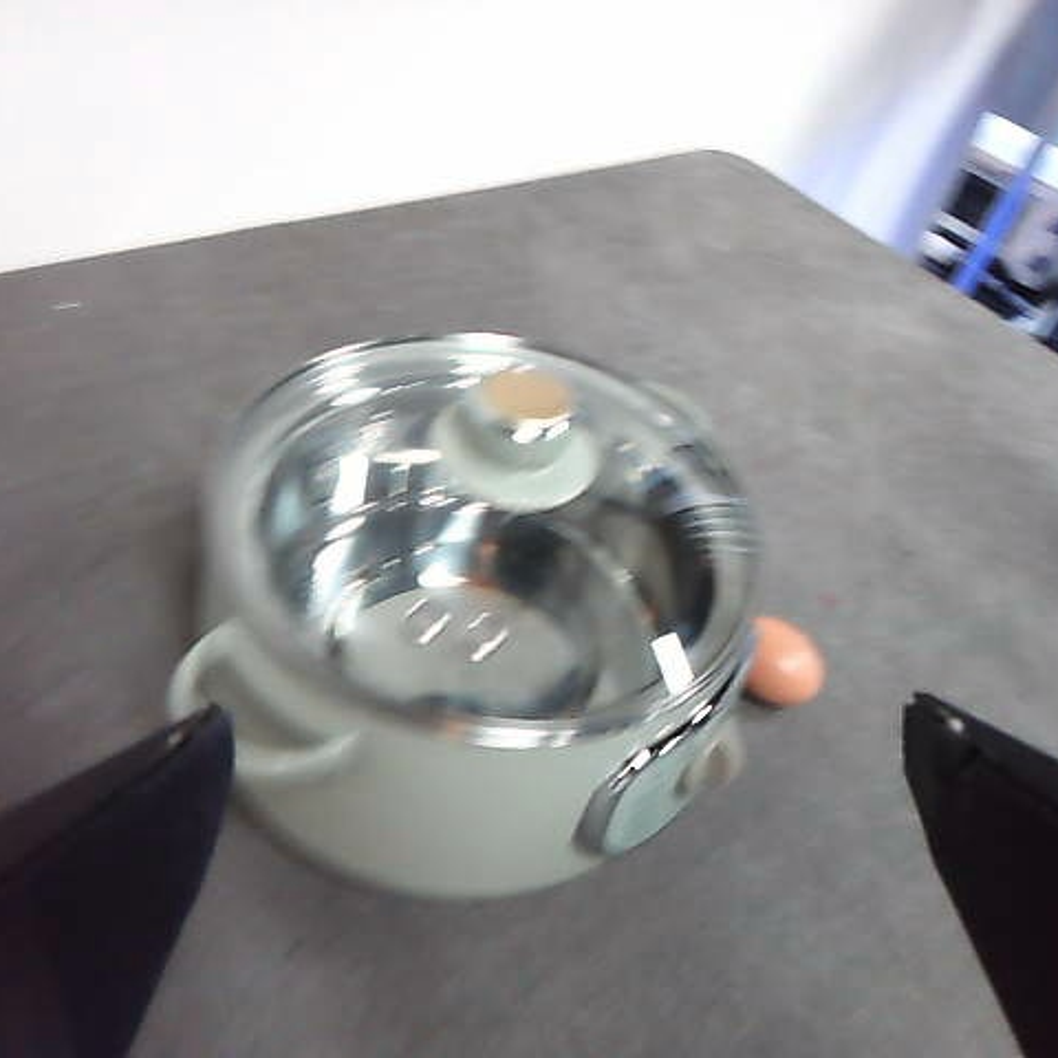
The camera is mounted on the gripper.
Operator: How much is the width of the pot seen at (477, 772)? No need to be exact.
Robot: 220 mm.
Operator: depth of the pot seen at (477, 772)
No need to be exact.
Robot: 356 mm.
